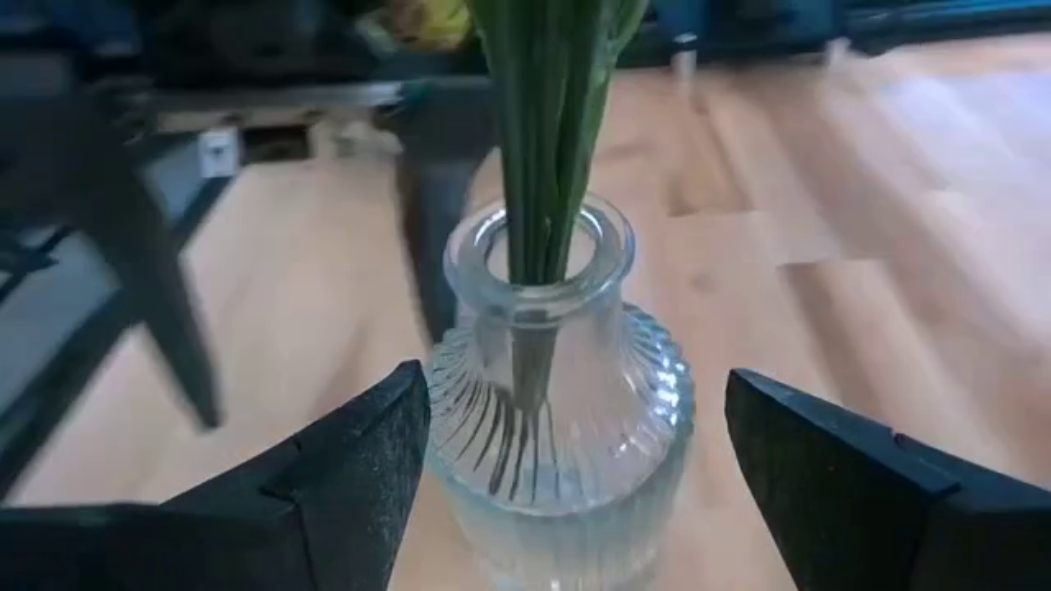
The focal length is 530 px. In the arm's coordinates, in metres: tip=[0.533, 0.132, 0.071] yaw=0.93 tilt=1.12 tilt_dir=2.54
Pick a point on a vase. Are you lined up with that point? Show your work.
Vase: at (559, 444)
Going straight down, the gripper lands at: (585, 386)
Gap right in the picture ≈ -0.007 m
Gap up in the picture ≈ -0.009 m
Picture right, in the arm's axes = (cos(yaw), sin(yaw)) = (cos(0.93), sin(0.93)) = (0.598, 0.802)
Picture up, in the arm's axes = (-sin(yaw), cos(yaw)) = (-0.802, 0.598)
Move = gap right · picture right + gap up · picture up = -0.007 · (0.598, 0.802) + (-0.009) · (-0.802, 0.598) = (0.003, -0.011) m
Goal = tip + move = (0.533, 0.132) + (0.003, -0.011) = (0.536, 0.121) m
Length of the move = √(0.003² + (-0.011)²) = 0.011 m
Lined up (within 0.02 m)? 0.011 < 0.02, so yes
